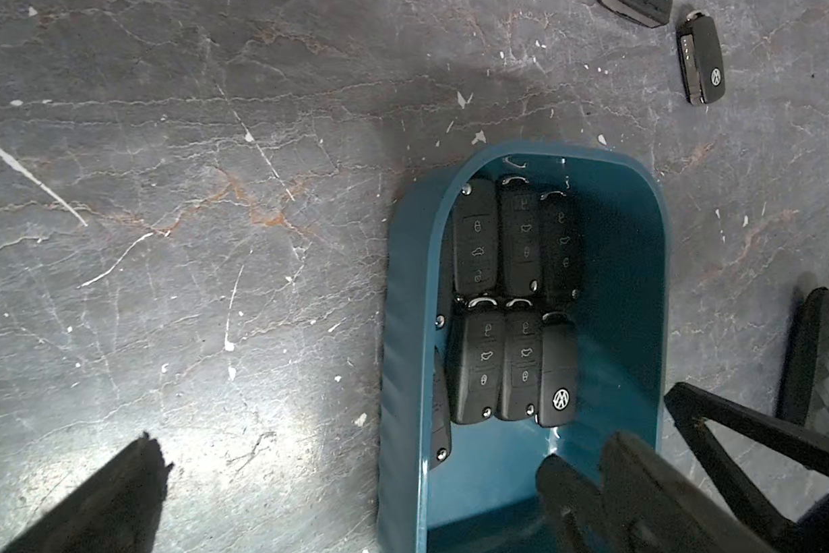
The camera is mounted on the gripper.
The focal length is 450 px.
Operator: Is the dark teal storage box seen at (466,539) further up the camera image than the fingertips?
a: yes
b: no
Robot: b: no
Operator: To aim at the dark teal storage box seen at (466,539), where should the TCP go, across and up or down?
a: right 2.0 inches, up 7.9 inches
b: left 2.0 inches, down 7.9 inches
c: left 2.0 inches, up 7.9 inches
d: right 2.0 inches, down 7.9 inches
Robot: d: right 2.0 inches, down 7.9 inches
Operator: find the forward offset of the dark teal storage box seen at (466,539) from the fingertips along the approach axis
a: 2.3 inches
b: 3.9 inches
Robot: b: 3.9 inches
